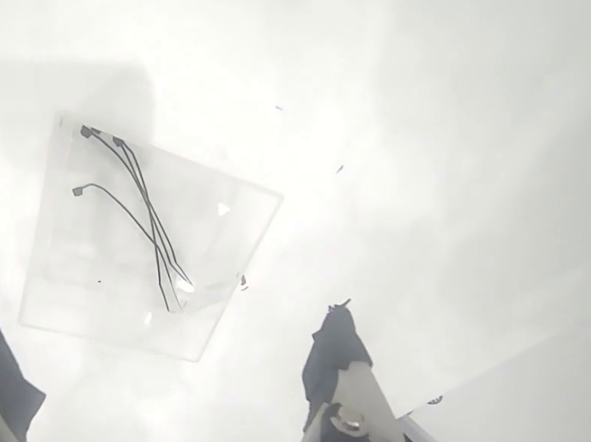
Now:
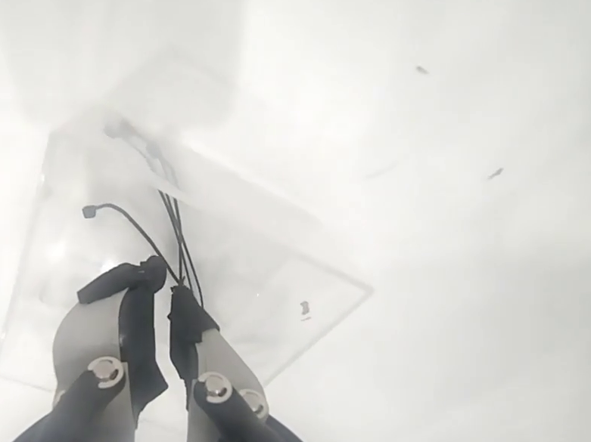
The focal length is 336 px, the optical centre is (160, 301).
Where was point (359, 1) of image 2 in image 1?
[236, 70]
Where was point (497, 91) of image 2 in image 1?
[326, 119]
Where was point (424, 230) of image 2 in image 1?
[308, 211]
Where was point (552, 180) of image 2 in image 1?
[375, 172]
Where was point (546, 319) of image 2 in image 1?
[405, 270]
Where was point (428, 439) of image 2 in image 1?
hidden
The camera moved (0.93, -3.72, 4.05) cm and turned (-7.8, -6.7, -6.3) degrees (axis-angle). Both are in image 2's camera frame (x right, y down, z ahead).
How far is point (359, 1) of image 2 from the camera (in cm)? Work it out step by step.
In image 1: (236, 70)
Lens distortion: small
Corrected for the turn = (236, 70) rotated by (7.8, 6.7, 6.3) degrees = (322, -3)
Disparity in x = 322 - 359 = -37 px
Pixels from centre = 322 - 160 = 162 px
Depth = (focal length × move right - pixels from centre × move ahead) / disparity = (336 × 0.93 - 162 × 4.05) / (-37) = (312.48 - 656.1) / (-37) = -343.62 / (-37) = 9.3 cm
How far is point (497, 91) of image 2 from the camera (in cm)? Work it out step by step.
In image 1: (326, 119)
Lens distortion: small
Corrected for the turn = (326, 119) rotated by (7.8, 6.7, 6.3) degrees = (422, 63)
Disparity in x = 422 - 497 = -75 px
Pixels from centre = 422 - 160 = 262 px
Depth = (focal length × move right - pixels from centre × move ahead) / disparity = (336 × 0.93 - 262 × 4.05) / (-75) = (312.48 - 1061.1) / (-75) = -748.62 / (-75) = 10.0 cm
